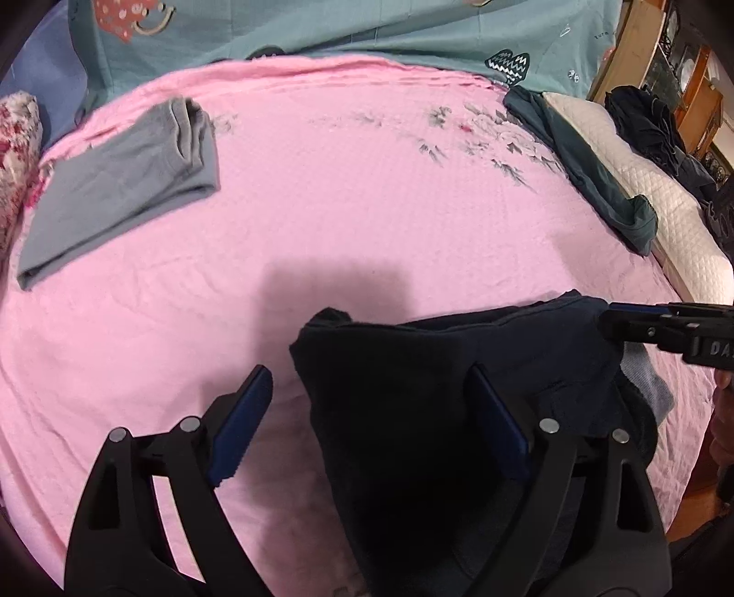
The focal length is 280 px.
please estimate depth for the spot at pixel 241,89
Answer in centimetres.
It's about 28.3 centimetres away.

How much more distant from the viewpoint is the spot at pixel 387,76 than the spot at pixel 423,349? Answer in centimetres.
Roughly 23.6 centimetres.

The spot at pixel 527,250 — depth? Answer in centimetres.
23.1 centimetres, roughly.

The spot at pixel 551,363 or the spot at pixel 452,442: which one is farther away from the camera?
The spot at pixel 551,363 is farther.

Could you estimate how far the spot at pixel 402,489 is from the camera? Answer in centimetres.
The camera is 9.2 centimetres from the spot at pixel 402,489.

